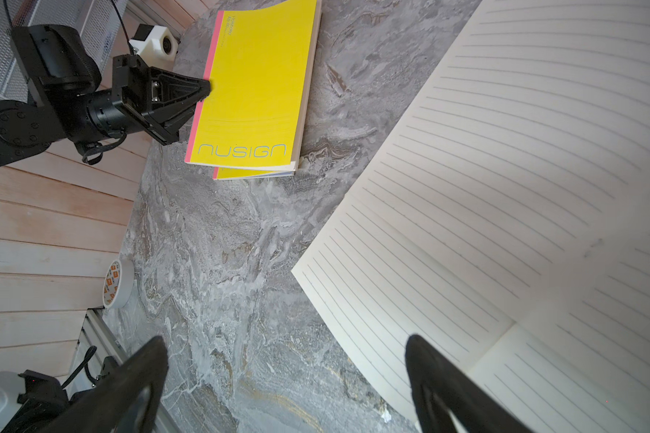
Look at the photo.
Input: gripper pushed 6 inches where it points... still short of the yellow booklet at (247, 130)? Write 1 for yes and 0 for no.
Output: 1
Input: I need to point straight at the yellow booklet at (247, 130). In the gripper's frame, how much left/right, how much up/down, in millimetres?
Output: You'd move 51 millimetres to the left and 39 millimetres up.
